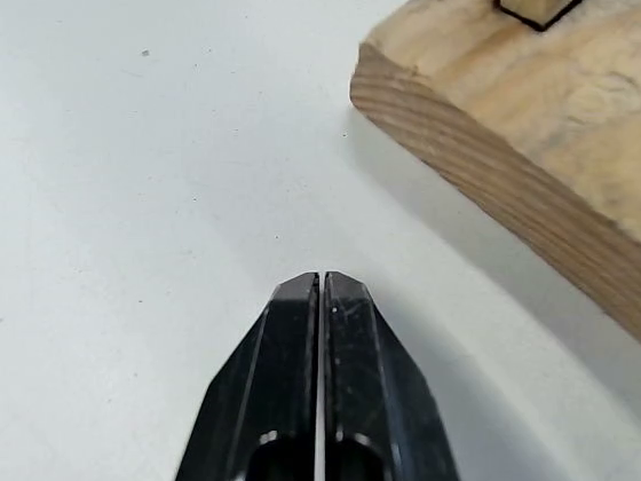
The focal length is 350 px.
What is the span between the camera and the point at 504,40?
93 mm

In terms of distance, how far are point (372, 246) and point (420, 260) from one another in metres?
0.015

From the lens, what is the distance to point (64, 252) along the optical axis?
0.113 meters

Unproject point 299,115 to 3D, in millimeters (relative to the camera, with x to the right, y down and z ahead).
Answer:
(-7, -44, 126)

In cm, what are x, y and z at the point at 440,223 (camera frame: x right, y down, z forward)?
(3.6, -0.5, 10.4)

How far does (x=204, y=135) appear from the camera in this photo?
0.126 meters

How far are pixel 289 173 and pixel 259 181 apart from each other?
10 millimetres

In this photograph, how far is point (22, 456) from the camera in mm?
89

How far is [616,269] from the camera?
0.077 metres

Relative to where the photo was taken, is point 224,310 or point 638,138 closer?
point 638,138

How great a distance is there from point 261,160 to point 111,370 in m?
0.078

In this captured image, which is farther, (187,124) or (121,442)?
(187,124)

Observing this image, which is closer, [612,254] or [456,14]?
[612,254]

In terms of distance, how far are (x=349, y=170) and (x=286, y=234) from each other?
0.098ft

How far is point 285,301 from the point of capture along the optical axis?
0.245 ft

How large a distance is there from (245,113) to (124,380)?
94 mm

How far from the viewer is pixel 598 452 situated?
7.5 cm

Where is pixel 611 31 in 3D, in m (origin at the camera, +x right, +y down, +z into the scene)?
(0.075, -0.054, 0.091)

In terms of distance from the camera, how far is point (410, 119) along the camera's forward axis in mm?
106

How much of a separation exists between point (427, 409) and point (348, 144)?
88 millimetres

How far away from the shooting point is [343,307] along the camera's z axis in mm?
73
